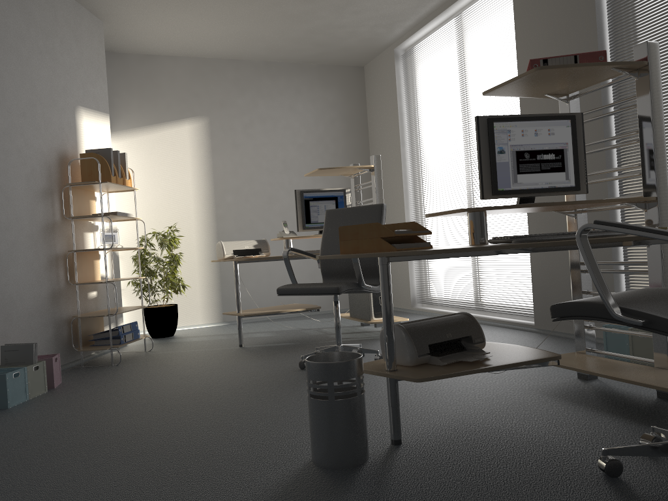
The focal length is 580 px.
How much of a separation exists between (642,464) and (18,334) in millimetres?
3676

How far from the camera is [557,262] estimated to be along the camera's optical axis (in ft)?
14.0

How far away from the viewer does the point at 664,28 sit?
3430 millimetres

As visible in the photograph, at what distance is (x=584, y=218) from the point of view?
2.96m

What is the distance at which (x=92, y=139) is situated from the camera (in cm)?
501

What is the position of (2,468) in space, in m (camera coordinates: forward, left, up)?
(2.23, 1.28, -0.84)

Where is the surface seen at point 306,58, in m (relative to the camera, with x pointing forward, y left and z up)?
(6.72, 0.31, 2.23)

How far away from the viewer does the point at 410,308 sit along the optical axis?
6.44 m

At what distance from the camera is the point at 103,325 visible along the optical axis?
4.83 m

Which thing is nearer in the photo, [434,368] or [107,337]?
[434,368]

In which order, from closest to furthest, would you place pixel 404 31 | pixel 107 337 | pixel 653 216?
pixel 653 216, pixel 107 337, pixel 404 31

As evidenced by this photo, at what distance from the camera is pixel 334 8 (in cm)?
537

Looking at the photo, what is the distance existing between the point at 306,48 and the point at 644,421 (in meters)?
5.26

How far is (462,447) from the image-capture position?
2.12m

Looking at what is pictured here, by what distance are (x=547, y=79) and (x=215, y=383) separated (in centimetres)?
246

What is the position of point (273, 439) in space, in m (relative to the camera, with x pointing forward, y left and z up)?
(2.36, 0.25, -0.77)

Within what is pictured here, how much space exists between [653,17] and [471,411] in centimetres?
266

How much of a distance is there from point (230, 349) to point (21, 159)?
2068mm

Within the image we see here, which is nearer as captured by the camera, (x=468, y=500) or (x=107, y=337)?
(x=468, y=500)

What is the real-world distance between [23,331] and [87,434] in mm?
1667

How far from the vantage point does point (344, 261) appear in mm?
3983

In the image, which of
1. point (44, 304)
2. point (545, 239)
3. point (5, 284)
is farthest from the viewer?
point (44, 304)

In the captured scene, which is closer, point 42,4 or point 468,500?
point 468,500
